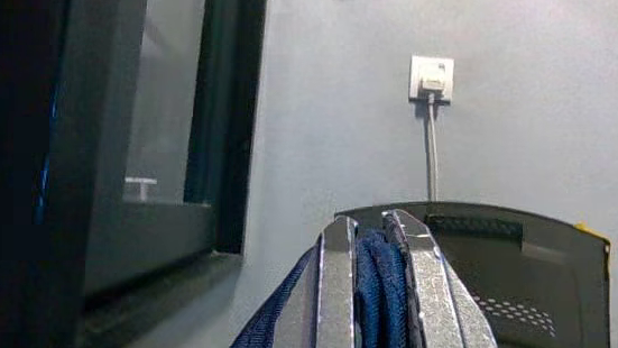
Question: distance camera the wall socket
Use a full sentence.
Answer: From the look of it, the wall socket is 91.5 cm from the camera.

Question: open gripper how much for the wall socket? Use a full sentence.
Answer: The breadth of the wall socket is about 8.7 cm.

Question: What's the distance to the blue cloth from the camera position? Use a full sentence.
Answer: The z-distance from the camera to the blue cloth is 7.8 cm.

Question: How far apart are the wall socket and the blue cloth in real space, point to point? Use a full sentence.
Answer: The segment joining the wall socket and the blue cloth has a length of 88.0 cm.

